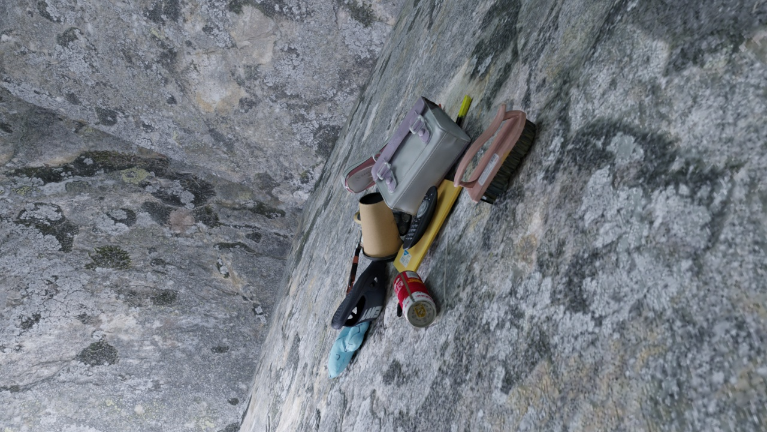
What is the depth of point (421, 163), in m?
1.059
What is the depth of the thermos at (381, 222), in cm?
116.5
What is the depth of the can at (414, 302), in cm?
94.2
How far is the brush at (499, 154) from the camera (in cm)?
81.8
